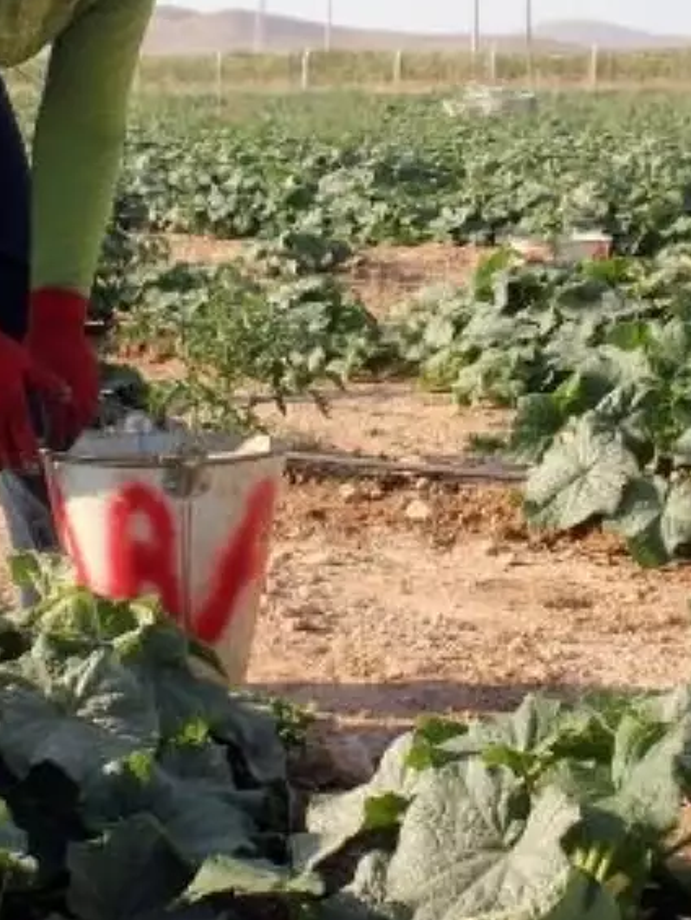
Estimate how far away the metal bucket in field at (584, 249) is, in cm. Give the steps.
Edge pixels: (556, 247), (612, 246)
True span ≈ 22.0 cm
Span in the image = √((612 - 556)² + (247 - 246)²) = 56 px
Focal length ≈ 2320 px
Depth = focal length × true span / span in the image = 2320 × 22.0 / 56 = 911.4 cm
